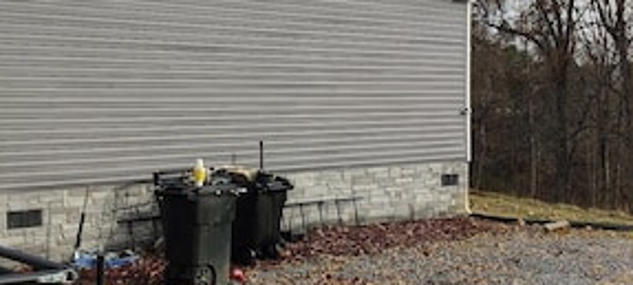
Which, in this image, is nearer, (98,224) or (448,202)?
(98,224)

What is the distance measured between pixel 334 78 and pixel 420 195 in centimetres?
215

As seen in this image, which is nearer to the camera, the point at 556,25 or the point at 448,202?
the point at 448,202

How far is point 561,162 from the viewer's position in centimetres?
2601

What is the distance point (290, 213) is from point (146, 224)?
74.1 inches

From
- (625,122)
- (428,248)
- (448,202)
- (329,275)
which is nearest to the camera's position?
(329,275)

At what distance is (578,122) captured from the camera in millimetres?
25644

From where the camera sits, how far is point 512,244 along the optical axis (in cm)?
1067

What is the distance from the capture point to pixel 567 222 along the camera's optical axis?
12548mm

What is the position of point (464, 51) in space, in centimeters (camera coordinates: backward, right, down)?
(-1292, 205, -126)

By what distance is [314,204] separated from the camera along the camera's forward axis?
11.2 m

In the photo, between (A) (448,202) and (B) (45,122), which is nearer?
(B) (45,122)

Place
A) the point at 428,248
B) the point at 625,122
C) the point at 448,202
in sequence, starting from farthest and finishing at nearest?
the point at 625,122, the point at 448,202, the point at 428,248

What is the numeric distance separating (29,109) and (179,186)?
1.83 m

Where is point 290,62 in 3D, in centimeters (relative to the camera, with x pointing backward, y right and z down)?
(-1096, -32, -95)

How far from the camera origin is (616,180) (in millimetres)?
25066

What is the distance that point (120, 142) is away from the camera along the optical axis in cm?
954

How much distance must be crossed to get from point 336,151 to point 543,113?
1635cm

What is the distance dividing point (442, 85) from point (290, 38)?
271 centimetres

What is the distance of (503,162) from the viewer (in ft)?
90.5

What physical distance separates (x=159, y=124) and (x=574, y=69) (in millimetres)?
18196

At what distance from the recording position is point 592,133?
25.9 meters

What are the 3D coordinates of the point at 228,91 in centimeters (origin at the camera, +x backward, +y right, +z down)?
(-1039, -100, -57)
